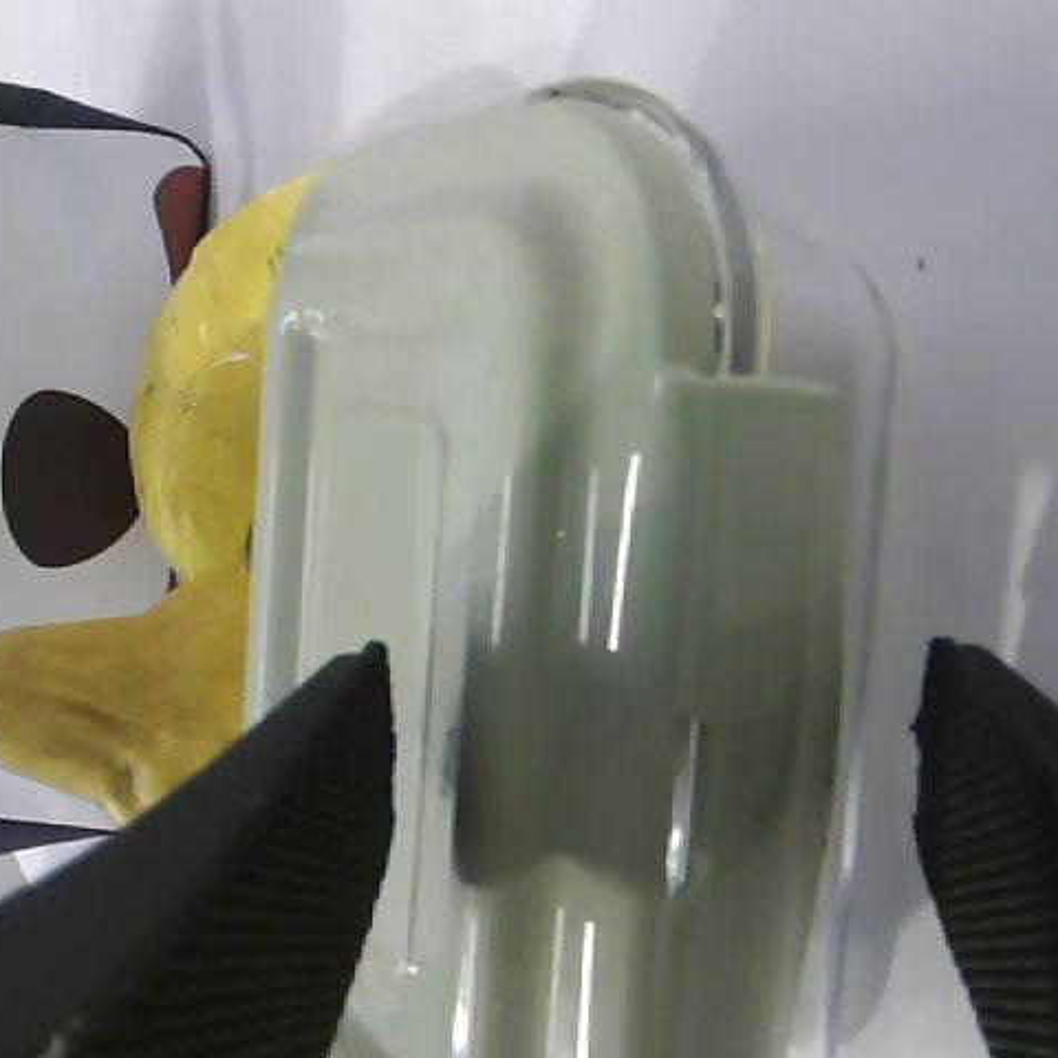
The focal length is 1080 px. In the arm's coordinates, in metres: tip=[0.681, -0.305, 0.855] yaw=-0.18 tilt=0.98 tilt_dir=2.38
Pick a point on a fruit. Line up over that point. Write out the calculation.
Fruit: at (109, 710)
Going straight down, the gripper lands at: (649, 715)
Gap right in the picture ≈ -0.154 m
Gap up in the picture ≈ -0.016 m
Picture right, in the arm's axes = (cos(yaw), sin(yaw)) = (cos(-0.18), sin(-0.18)) = (0.984, -0.179)
Picture up, in the arm's axes = (-sin(yaw), cos(yaw)) = (0.179, 0.984)
Move = gap right × picture right + gap up × picture up = -0.154 × (0.984, -0.179) + (-0.016) × (0.179, 0.984) = (-0.154, 0.012) m
New position = tip + move = (0.681, -0.305) + (-0.154, 0.012) = (0.527, -0.293) m
Length of the move = √((-0.154)² + 0.012²) = 0.154 m
Lined up already (within 0.02 m)? 0.154 ≥ 0.02, so no
